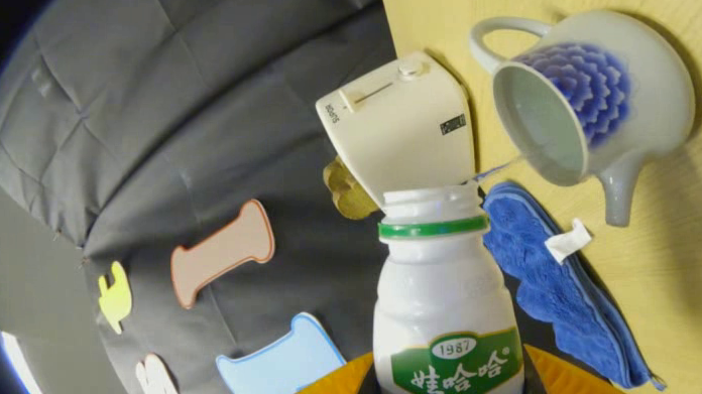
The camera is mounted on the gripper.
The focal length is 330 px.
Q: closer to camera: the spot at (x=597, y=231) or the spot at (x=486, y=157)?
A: spot at (x=597, y=231)
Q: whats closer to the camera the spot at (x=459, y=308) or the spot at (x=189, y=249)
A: spot at (x=459, y=308)
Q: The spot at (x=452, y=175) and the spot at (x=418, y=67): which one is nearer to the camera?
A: spot at (x=418, y=67)
